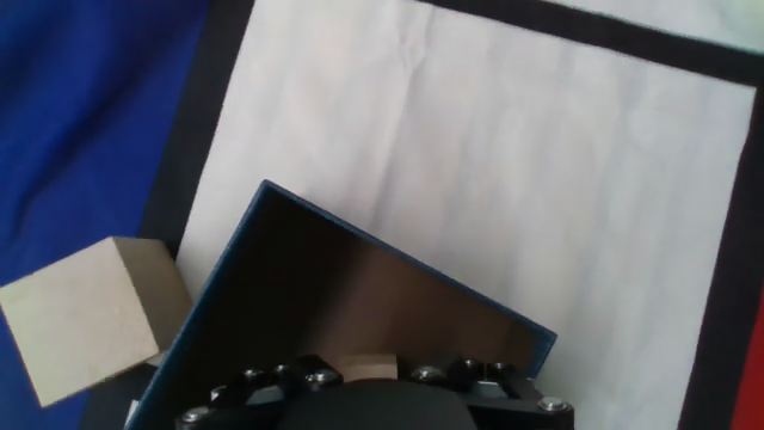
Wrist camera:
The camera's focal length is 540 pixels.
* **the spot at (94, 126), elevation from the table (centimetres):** 0.0
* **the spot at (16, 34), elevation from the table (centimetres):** 1.8
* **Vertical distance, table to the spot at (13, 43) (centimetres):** 1.7
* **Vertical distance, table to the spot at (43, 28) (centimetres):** 1.6
